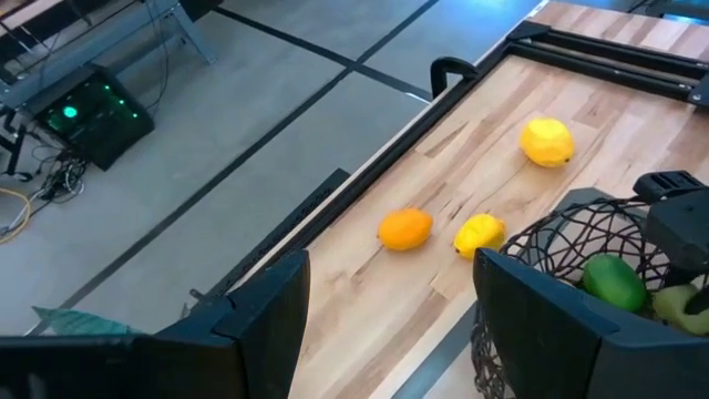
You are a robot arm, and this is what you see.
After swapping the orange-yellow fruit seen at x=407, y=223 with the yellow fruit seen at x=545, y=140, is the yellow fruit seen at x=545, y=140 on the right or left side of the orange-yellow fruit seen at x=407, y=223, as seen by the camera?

left

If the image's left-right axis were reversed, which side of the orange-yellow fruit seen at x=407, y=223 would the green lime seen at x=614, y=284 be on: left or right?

left

